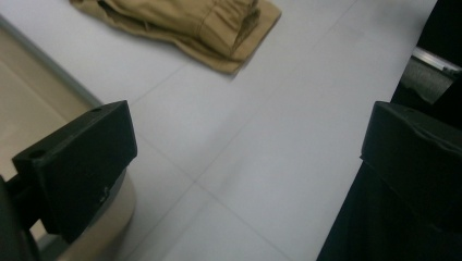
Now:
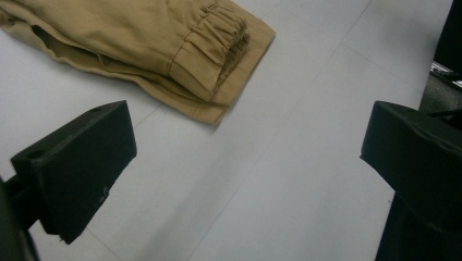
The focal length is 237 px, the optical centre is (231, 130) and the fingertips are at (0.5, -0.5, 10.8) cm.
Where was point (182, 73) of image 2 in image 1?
[209, 33]
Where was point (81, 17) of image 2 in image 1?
out of view
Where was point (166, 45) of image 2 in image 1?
[197, 11]
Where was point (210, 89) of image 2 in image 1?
[230, 46]
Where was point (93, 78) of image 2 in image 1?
[140, 40]
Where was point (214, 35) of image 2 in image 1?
[232, 7]
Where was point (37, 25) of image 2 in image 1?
[102, 0]
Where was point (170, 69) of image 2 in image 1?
[200, 30]
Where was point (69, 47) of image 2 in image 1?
[123, 17]
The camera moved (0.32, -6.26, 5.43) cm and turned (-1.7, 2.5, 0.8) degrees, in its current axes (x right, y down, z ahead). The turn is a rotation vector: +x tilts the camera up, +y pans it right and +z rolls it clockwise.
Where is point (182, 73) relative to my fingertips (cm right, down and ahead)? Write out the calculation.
Same point in image 1: (209, 33)
Lens distortion: small
With the camera's turn undone = (209, 33) rotated by (1.7, -2.5, -0.8) degrees = (197, 25)
Disparity in y = 25 - 73 = -48 px
Pixels from centre = 25 - 130 = -105 px
Depth = (focal length * move down - pixels from centre * move ahead) / disparity = (237 * (-6.26) - (-105) * 5.43) / (-48) = (-1483.62 - (-570.15)) / (-48) = -913.47 / (-48) = 19.0 cm
Right of the camera = (x - centre x) * depth / focal length = (182 - 231) * 19.0 / 237 = -3.9 cm
Down from the camera = (y - centre y) * depth / focal length = (73 - 130) * 19.0 / 237 = -4.6 cm
From the fingertips = (right, down, depth) - fingertips = (-3.9, -4.6, 19.0) - (0.5, -0.5, 10.8) = (-4.4, -4.1, 8.2) cm
Would the fingertips close on that exact spot? no
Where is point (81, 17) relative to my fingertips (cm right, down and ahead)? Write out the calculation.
Same point in image 1: out of view, so can't triangulate
Depth: about 19.0 cm
Right of the camera: about -12.2 cm
Down from the camera: about -9.2 cm
From the fingertips = (right, down, depth) - fingertips = (-12.2, -9.2, 19.0) - (0.5, -0.5, 10.8) = (-12.7, -8.7, 8.2) cm
Would the fingertips close on that exact spot? no
